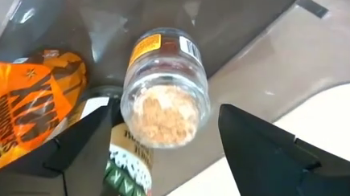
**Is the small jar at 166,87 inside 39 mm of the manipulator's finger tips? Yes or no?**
Yes

